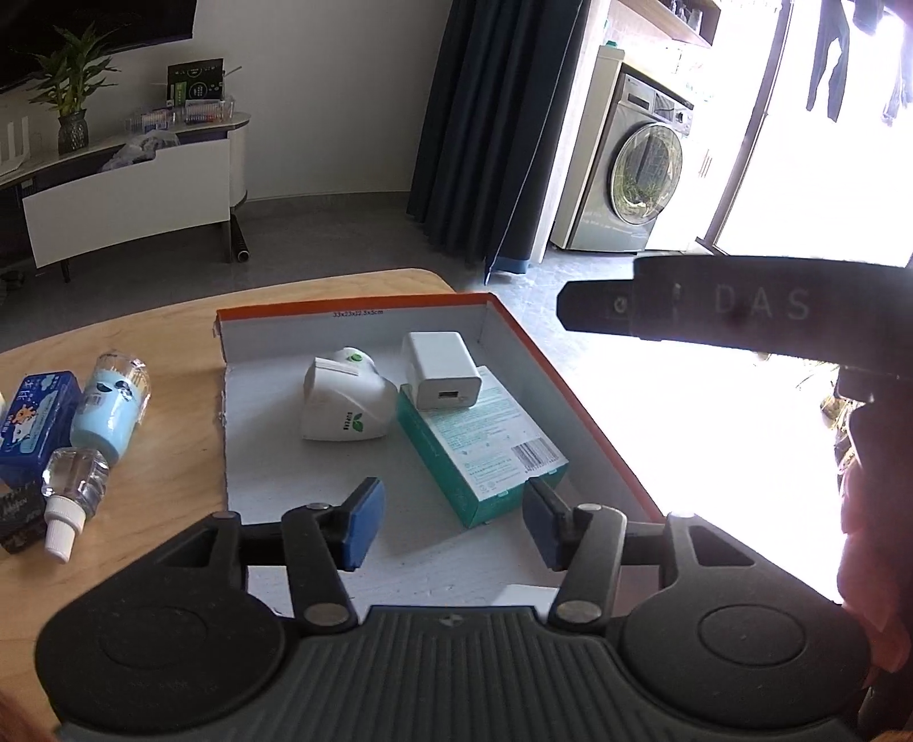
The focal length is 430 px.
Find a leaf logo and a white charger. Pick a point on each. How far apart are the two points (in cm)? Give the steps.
Leaf logo: at (358, 422), depth ~ 24.7 cm
White charger: at (441, 378), depth ~ 24.8 cm
Difference in the image plane ~ 5.5 cm
Depth difference = 24.8 - 24.7 = 0.1 cm
Straight-line distance = sqrt(difference in the image plane**2 + depth difference**2) = sqrt(5.5**2 + 0.1**2) = 5.5 cm
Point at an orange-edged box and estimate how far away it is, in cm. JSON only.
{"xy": [570, 402], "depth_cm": 27.8}
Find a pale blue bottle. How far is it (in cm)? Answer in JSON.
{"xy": [112, 408], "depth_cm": 20.0}
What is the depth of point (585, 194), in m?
1.483
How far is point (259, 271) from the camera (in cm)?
111.5
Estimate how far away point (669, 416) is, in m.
1.062
